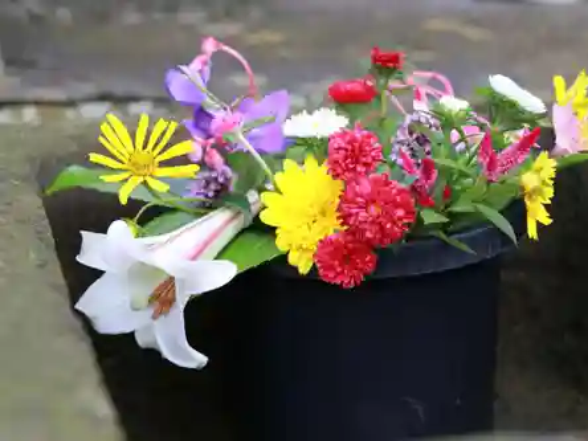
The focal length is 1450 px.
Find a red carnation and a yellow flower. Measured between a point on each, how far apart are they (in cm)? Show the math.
Red carnation: at (376, 209), depth ≈ 108.5 cm
Yellow flower: at (302, 209), depth ≈ 109.9 cm
Difference across the image ≈ 5.6 cm
Depth difference = 109.9 − 108.5 = 1.4 cm
Straight-line distance = √(difference across the image² + depth difference²) = √(5.6² + 1.4²) = 5.8 cm
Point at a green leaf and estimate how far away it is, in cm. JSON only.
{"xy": [92, 183], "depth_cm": 116.1}
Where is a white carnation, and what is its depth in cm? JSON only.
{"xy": [314, 123], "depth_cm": 116.4}
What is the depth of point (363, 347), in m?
1.161
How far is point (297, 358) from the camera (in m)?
1.181
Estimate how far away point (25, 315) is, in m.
1.096
